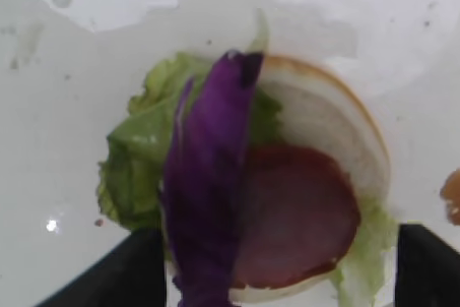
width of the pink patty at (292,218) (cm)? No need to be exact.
4 cm
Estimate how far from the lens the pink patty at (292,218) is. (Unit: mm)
153 mm
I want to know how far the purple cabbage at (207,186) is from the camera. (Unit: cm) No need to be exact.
14 cm
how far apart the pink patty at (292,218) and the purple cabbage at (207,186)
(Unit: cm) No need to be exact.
3 cm
